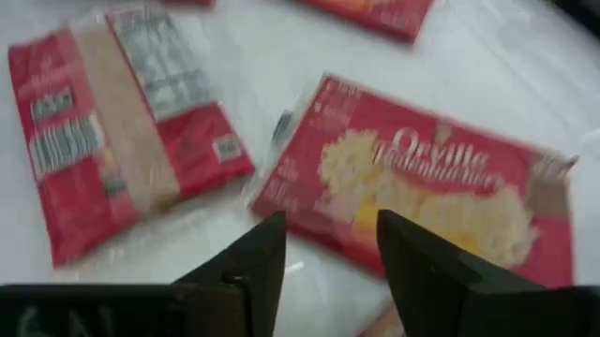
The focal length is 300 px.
The surface at column 542, row 77 and the picture-up bag at column 423, row 187 differ in depth, and the closer of them is the picture-up bag at column 423, row 187.
The z-distance from the camera to the surface at column 424, row 279 is 2.9 in.
The camera is separated from the surface at column 157, row 252 by 5.6 in.
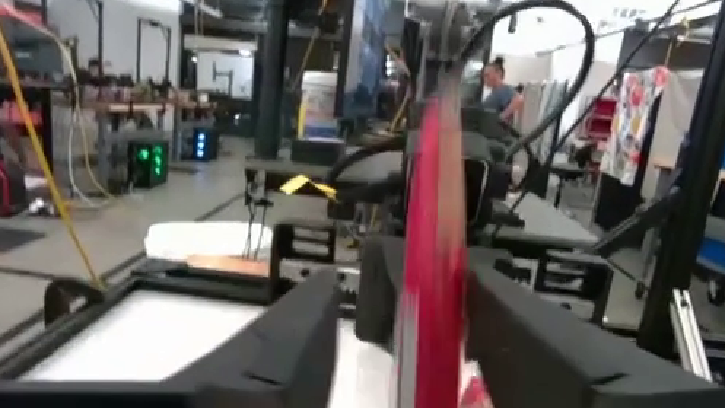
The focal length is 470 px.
The red bag at column 433, row 280 and the surface at column 12, row 226 differ in depth, and the closer of them is the red bag at column 433, row 280.
The z-distance from the camera to the surface at column 203, row 6 is 214.2 in.
The camera is separated from the surface at column 452, row 281 by 3.9 in.
